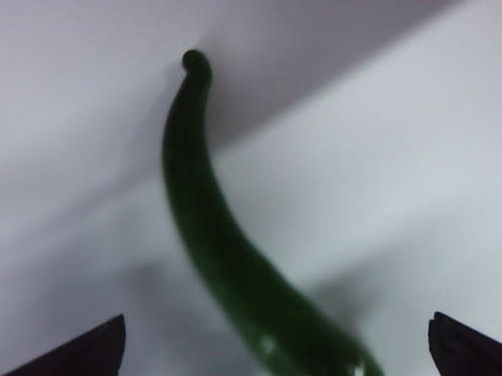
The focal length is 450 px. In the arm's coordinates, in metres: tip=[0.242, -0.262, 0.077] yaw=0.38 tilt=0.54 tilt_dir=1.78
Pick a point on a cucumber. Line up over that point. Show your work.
Cucumber: pixel (263, 288)
Going straight down, the gripper lands at: (271, 327)
Gap right in the image ≈ -0.002 m
Gap up in the image ≈ 0.014 m
Image right, in the arm's axes = (cos(yaw), sin(yaw)) = (cos(0.38), sin(0.38)) = (0.929, 0.371)
Image up, in the arm's axes = (-sin(yaw), cos(yaw)) = (-0.371, 0.929)
Move = gap right × image right + gap up × image up = -0.002 × (0.929, 0.371) + 0.014 × (-0.371, 0.929) = (-0.007, 0.012) m
Target = tip + move = (0.242, -0.262) + (-0.007, 0.012) = (0.235, -0.250) m
Distance to move = √((-0.007)² + 0.012²) = 0.014 m
Lined up already (within 0.02 m)? 0.014 < 0.02, so yes
